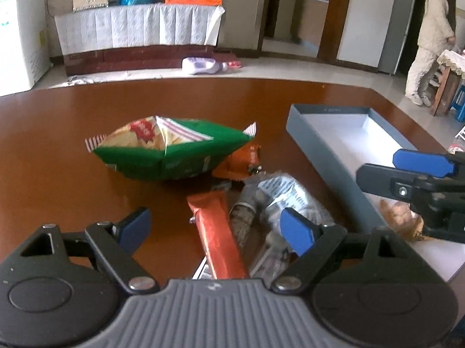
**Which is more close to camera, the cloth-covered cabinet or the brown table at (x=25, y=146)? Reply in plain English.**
Between the cloth-covered cabinet and the brown table, the one more in the foreground is the brown table.

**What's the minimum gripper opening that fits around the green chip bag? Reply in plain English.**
To fit around the green chip bag, the fingers should spread 56 mm.

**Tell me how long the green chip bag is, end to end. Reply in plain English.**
From one end to the other, the green chip bag is roughly 113 mm.

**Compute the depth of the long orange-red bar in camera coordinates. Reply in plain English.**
The long orange-red bar appears at a camera distance of 178 mm.

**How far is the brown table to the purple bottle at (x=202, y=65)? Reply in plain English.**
The direct distance between the brown table and the purple bottle works out to 1550 mm.

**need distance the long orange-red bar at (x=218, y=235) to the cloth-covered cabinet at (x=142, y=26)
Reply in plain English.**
Going straight from the long orange-red bar to the cloth-covered cabinet covers 1725 mm.

